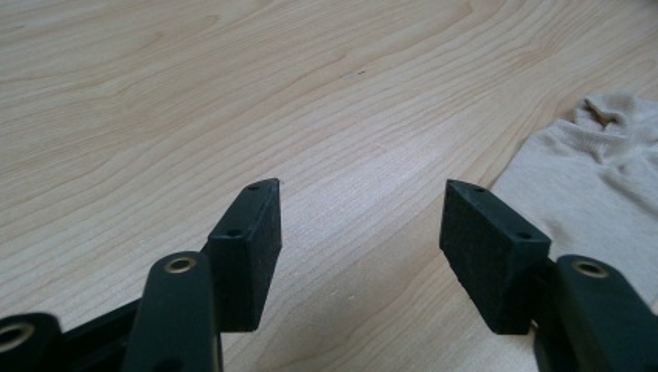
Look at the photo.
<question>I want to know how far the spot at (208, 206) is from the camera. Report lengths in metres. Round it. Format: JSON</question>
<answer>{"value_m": 0.16}</answer>
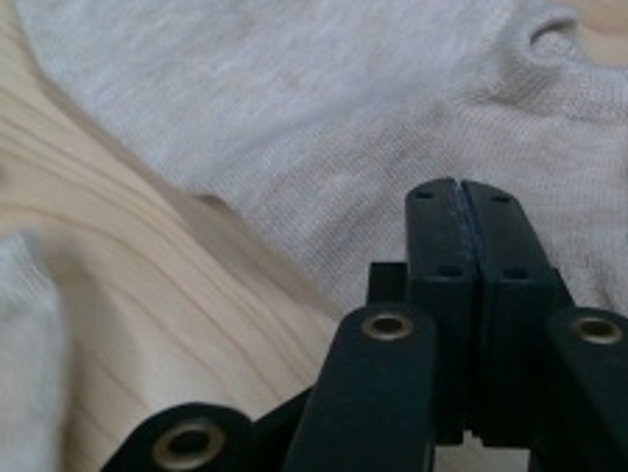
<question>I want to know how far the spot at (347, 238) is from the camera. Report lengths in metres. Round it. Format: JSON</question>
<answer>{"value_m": 0.10}</answer>
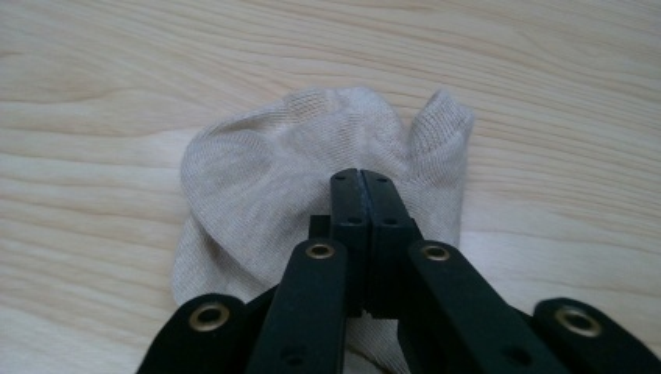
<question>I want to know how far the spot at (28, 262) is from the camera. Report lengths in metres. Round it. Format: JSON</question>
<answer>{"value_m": 0.11}</answer>
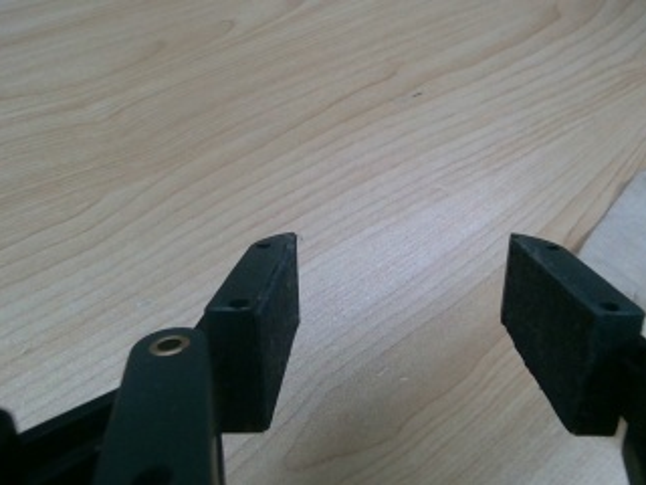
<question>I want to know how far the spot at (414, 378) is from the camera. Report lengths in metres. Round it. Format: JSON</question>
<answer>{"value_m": 0.14}</answer>
